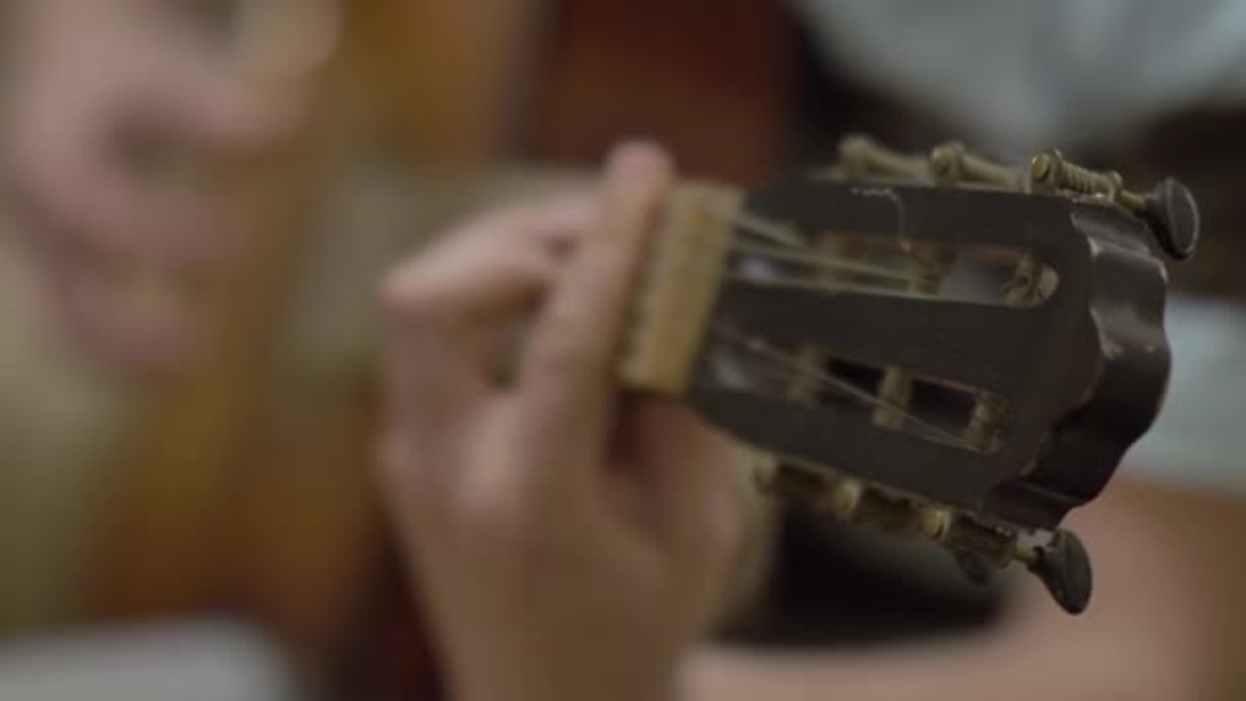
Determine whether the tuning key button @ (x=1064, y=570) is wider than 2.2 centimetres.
nope
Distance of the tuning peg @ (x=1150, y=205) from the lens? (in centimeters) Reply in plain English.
55.7 centimetres.
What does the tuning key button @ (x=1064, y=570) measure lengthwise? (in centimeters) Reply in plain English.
I make the tuning key button @ (x=1064, y=570) about 1.8 centimetres.
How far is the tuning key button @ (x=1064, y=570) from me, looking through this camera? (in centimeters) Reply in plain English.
57.3 centimetres from the camera.
